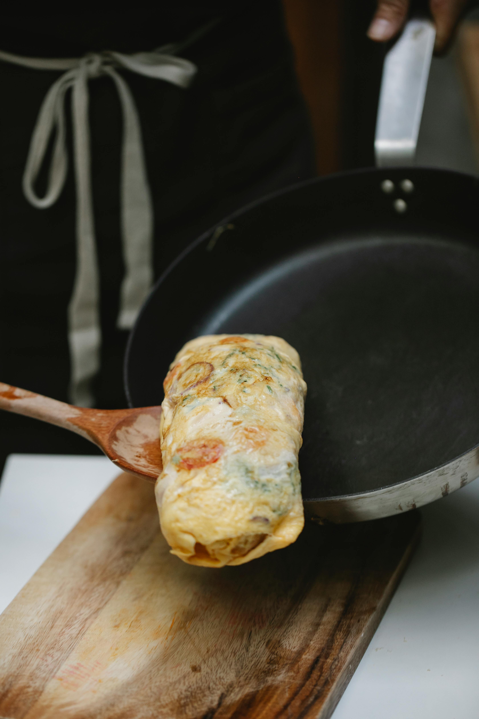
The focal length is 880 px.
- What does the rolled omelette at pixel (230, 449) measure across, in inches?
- approx. 3.1 inches
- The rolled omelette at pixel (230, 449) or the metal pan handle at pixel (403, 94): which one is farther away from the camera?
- the metal pan handle
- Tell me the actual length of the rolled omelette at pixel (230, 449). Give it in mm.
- approx. 134 millimetres
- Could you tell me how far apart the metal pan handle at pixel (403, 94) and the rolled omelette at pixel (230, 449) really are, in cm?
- approx. 34.9 centimetres
